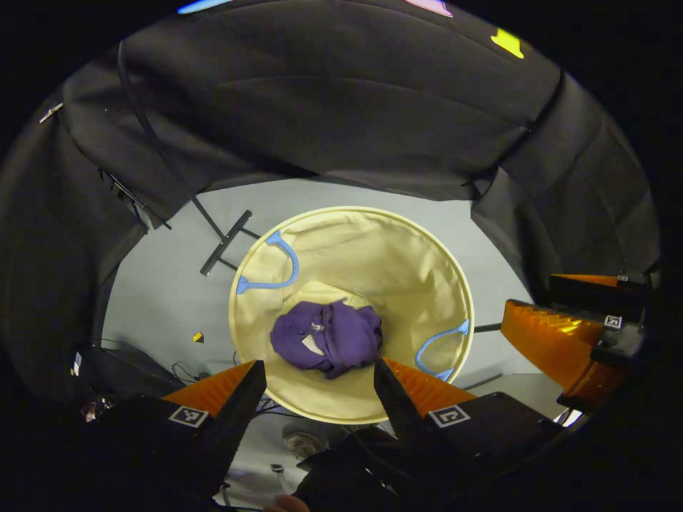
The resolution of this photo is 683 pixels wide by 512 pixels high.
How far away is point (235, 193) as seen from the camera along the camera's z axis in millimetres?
813

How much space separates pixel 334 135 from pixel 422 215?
0.485 m

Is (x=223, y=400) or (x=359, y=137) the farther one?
(x=359, y=137)

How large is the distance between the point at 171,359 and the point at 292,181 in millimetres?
970

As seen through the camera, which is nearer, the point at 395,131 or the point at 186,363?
the point at 395,131

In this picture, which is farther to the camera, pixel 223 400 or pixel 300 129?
pixel 300 129

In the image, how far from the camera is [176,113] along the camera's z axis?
375 mm

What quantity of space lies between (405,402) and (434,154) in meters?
0.761

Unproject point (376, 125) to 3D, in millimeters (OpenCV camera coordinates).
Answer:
(101, -399, 517)

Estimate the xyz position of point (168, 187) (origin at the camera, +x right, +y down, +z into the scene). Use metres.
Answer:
(-0.672, -0.316, 0.666)

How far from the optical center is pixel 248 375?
0.119m

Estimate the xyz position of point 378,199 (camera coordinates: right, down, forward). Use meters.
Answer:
(0.143, -0.245, 0.841)

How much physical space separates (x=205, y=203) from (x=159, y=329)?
64.4 centimetres

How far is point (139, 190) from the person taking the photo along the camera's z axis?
0.598m

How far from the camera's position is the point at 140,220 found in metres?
0.724

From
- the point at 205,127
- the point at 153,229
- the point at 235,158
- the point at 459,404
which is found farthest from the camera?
the point at 153,229

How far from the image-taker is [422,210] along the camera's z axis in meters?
0.850

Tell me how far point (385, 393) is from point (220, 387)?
101 mm

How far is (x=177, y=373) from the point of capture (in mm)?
626

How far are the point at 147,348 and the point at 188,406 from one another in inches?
39.55

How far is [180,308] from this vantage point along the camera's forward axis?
0.719 m

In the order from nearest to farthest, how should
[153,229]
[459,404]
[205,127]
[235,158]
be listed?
[459,404] < [205,127] < [235,158] < [153,229]

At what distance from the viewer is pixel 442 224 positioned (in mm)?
842
